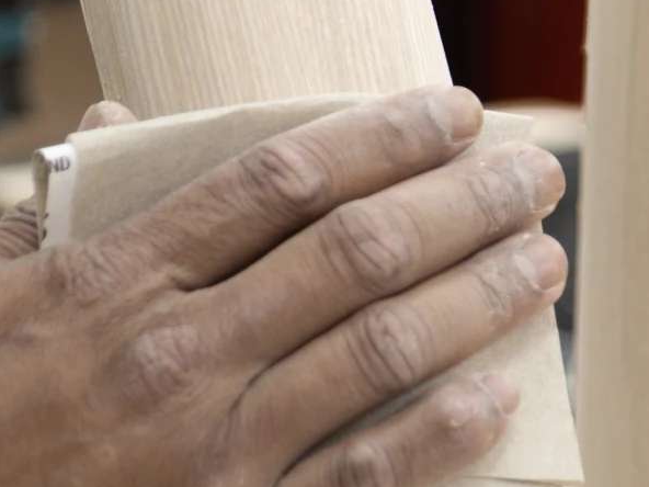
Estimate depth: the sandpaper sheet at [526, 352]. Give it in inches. 35.3
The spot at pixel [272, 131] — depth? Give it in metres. 0.878
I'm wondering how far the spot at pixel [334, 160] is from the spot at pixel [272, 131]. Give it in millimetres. 19
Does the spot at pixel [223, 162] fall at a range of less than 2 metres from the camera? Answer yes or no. yes
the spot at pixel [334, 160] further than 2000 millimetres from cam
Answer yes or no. no
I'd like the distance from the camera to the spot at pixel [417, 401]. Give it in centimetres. 87.5
